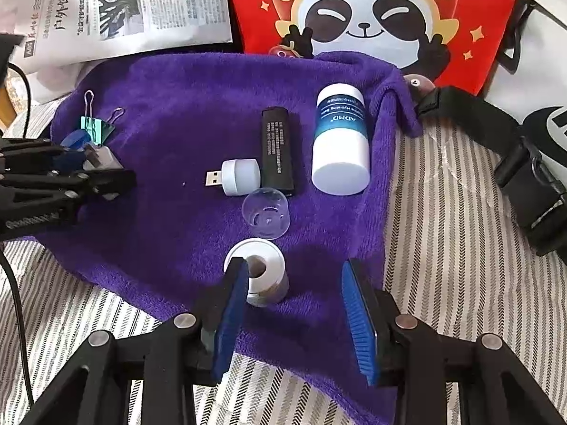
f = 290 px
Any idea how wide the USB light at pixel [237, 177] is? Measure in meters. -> It's about 0.023 meters across.
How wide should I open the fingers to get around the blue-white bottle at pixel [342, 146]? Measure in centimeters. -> 3.4 centimeters wide.
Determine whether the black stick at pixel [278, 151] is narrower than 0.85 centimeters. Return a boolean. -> false
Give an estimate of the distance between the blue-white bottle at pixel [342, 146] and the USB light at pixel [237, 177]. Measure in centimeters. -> Somewhere around 6.6 centimeters.
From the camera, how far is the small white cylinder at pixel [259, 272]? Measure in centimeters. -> Its depth is about 13.6 centimeters.
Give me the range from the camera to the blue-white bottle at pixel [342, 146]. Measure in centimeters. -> The blue-white bottle at pixel [342, 146] sits about 16.8 centimeters away.
